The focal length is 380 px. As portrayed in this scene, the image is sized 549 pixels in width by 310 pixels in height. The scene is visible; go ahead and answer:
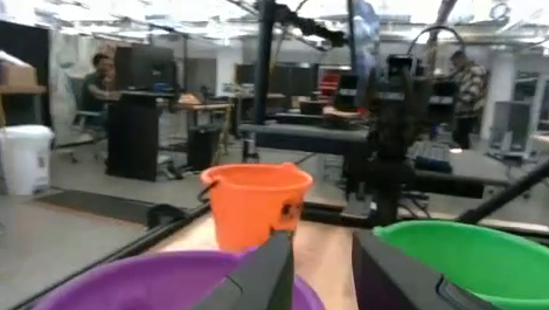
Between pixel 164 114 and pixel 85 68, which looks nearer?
pixel 164 114

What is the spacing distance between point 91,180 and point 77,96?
5.247 feet

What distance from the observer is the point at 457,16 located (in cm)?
498.6

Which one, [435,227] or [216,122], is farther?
[216,122]

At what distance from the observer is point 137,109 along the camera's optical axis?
169.98 inches

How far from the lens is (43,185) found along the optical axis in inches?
147.99

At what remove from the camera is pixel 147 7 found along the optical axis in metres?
5.544

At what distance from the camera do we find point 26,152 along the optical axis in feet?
11.814

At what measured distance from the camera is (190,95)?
5.366 metres

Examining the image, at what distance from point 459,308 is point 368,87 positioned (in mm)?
534

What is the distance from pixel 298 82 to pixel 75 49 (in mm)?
3057

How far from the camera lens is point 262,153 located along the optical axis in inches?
53.52

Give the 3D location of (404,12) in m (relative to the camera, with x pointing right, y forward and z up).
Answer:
(1.687, 4.929, 1.838)

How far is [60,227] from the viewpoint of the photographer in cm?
292.1

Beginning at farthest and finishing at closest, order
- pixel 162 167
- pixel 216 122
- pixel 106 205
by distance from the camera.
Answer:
pixel 216 122 → pixel 162 167 → pixel 106 205

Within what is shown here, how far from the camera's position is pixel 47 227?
2.911 m

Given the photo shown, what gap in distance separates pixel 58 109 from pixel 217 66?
7.226 ft

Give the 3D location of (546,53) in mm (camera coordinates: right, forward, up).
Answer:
(3396, 4641, 1271)

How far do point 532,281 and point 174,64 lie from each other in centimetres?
489.5

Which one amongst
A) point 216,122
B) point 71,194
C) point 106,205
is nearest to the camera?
point 106,205

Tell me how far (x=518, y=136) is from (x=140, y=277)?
4642 mm

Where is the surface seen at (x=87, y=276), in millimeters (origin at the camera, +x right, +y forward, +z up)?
(-125, 252, -81)

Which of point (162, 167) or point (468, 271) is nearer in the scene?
point (468, 271)
